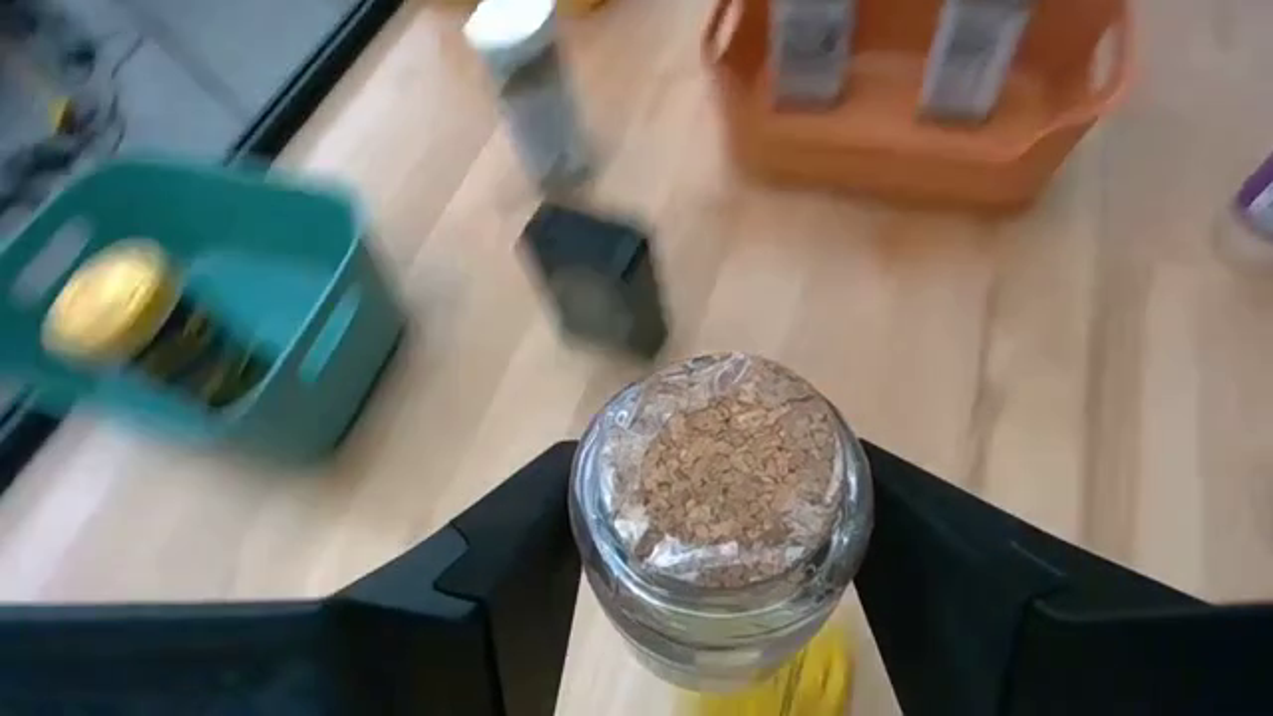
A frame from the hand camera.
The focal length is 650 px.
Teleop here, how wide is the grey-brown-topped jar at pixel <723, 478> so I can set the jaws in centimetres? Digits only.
3.8
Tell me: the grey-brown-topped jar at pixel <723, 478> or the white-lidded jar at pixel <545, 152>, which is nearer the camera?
grey-brown-topped jar
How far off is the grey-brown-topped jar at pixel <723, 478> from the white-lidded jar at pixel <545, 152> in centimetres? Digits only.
34.6
